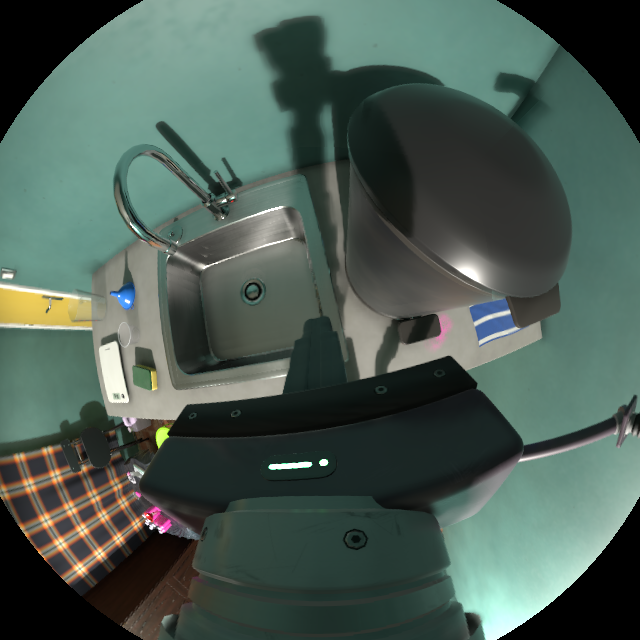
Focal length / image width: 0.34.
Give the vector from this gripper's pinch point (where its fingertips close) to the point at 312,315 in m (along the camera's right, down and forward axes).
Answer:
(-0.022, -0.022, 0.473)

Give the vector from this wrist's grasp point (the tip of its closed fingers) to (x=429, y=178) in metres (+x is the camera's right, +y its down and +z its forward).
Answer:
(0.067, -0.096, -0.082)

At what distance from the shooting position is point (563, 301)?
328mm

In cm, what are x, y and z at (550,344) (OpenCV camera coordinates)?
(69.0, 7.3, 39.6)

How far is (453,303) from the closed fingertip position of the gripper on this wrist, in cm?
14.0

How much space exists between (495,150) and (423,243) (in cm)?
10.2

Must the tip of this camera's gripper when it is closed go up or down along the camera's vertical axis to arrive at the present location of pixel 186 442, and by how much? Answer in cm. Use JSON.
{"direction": "down", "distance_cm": 3.2}

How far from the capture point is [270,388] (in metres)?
0.489

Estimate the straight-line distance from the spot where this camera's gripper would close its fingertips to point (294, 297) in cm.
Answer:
49.3

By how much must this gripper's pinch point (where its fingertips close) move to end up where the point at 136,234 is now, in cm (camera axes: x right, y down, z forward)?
(-26.2, -13.1, 3.5)

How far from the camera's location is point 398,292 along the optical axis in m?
0.249

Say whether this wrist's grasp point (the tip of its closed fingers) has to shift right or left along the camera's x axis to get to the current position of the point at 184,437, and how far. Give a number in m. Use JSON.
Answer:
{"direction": "left", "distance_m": 0.047}

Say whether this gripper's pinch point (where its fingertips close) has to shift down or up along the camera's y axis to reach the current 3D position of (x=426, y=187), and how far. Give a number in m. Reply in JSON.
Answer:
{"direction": "up", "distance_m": 0.089}

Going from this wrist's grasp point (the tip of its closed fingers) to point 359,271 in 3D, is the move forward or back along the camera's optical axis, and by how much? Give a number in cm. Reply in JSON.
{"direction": "forward", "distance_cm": 13.3}

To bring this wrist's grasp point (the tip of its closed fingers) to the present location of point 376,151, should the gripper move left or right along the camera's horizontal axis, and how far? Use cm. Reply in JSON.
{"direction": "right", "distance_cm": 3.8}

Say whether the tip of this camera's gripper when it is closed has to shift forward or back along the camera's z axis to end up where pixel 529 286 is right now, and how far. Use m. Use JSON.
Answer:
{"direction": "back", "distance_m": 0.079}

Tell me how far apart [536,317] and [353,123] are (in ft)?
0.689

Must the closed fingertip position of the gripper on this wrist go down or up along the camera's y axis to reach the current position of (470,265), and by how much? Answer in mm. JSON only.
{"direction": "up", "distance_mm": 43}

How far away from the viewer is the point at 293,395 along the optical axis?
0.074m

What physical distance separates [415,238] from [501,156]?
4.02 inches
